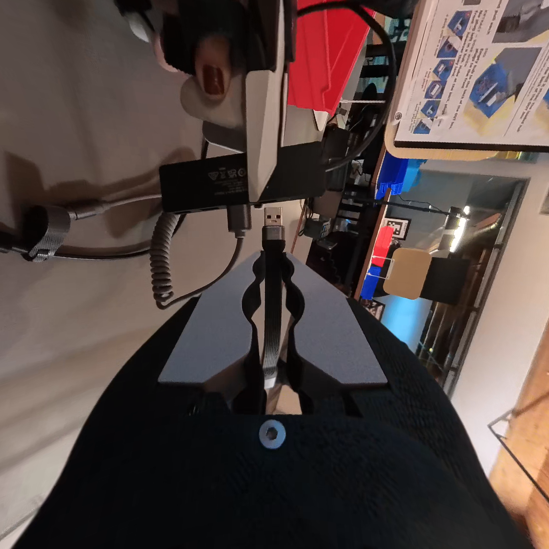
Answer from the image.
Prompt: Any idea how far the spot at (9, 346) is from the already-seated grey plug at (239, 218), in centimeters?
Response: Around 17.9 cm, point to point.

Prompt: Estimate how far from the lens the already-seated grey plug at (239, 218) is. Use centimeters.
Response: About 15.0 cm from the camera.

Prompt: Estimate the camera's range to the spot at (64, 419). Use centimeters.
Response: Maybe 20.4 cm.

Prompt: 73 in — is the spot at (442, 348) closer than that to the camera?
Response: No

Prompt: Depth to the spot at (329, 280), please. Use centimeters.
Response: That's 199.6 cm.

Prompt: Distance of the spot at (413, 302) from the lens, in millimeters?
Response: It's roughly 3576 mm from the lens.

